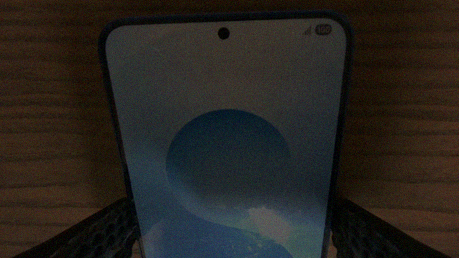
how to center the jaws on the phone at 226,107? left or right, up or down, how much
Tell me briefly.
Correction is 0.001 meters left and 0.046 meters up.
